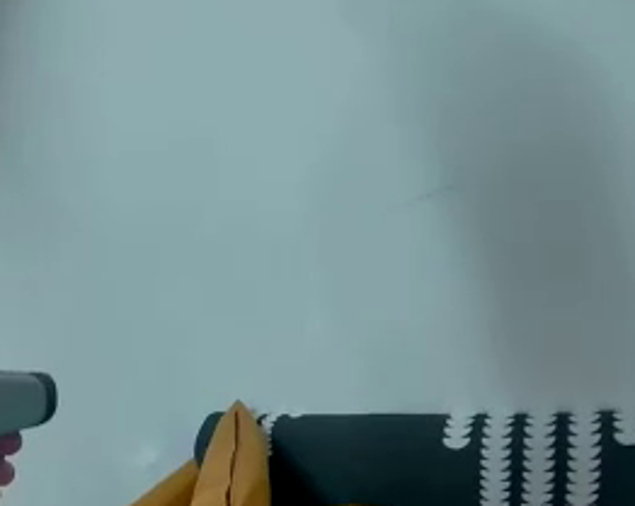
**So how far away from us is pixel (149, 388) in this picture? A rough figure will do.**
Approx. 48 inches

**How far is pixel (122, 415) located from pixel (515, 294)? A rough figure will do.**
Approx. 65 inches

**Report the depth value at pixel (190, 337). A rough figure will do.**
Approx. 39 inches

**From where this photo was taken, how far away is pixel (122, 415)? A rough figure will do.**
Approx. 57 inches

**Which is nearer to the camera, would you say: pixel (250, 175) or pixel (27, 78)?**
Pixel (250, 175)

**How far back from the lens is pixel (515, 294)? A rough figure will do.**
Approx. 21 inches

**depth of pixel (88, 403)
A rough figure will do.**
Approx. 54 inches

